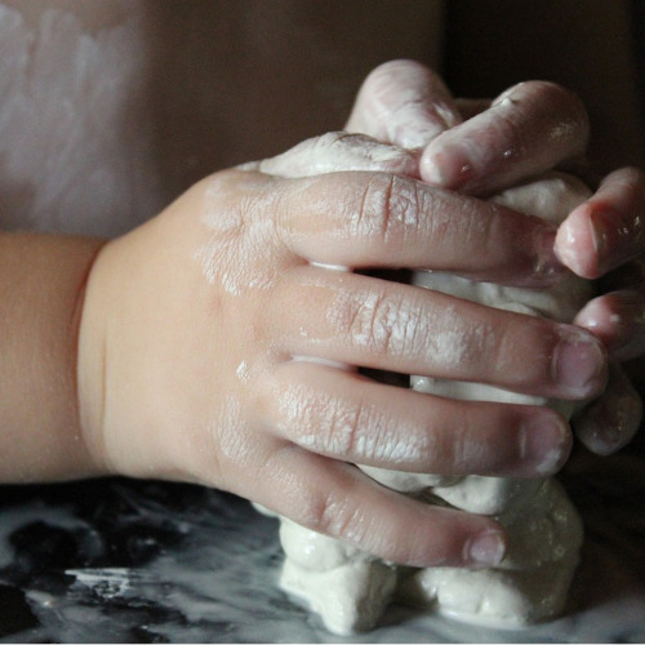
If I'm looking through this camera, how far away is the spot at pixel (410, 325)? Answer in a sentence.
From the lens, the spot at pixel (410, 325) is about 25.3 cm away.
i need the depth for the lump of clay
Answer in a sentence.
The distance from the camera to the lump of clay is 26.4 cm.
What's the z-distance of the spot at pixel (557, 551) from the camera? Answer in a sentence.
The picture puts the spot at pixel (557, 551) at a depth of 28.1 cm.
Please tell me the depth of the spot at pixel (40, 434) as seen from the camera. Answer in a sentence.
The distance from the camera to the spot at pixel (40, 434) is 31.3 cm.
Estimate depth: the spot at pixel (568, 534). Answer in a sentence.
The scene depth at the spot at pixel (568, 534) is 28.5 cm.
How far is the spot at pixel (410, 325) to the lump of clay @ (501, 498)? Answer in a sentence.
A straight line from the spot at pixel (410, 325) to the lump of clay @ (501, 498) would be 4.3 cm long.
